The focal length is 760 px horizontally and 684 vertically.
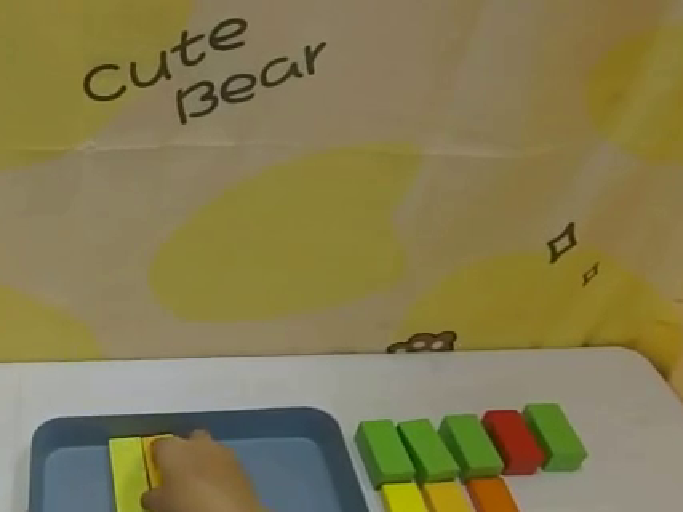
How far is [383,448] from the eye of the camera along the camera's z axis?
0.698 m

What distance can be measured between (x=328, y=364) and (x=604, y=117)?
34.5 centimetres

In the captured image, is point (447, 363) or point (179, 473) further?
point (447, 363)

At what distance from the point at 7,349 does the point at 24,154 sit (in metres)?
0.253

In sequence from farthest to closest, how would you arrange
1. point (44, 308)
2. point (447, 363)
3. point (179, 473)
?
1. point (447, 363)
2. point (44, 308)
3. point (179, 473)

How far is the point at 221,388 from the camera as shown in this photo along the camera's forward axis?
73.7cm

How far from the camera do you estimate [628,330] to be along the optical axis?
0.898 m

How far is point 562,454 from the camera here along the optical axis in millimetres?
736

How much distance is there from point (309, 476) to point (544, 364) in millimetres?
295

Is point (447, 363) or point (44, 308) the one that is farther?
point (447, 363)

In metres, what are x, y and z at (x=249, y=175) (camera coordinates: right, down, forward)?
(-0.076, -0.077, 0.650)

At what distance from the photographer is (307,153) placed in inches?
25.64

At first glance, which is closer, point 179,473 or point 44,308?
point 179,473

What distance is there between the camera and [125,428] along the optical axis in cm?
65.7

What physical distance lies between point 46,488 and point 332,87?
440mm

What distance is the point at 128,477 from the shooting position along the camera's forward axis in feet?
2.035

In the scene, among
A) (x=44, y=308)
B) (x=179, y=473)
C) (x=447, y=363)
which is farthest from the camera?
(x=447, y=363)

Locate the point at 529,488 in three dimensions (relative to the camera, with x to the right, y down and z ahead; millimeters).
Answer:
(154, 220, 706)

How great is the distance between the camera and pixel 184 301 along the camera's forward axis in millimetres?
716

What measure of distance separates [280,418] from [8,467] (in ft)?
0.849

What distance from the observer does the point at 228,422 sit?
71.2cm

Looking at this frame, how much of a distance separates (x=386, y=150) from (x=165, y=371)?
32.6cm

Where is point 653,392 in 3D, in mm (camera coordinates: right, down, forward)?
(290, 148, 842)
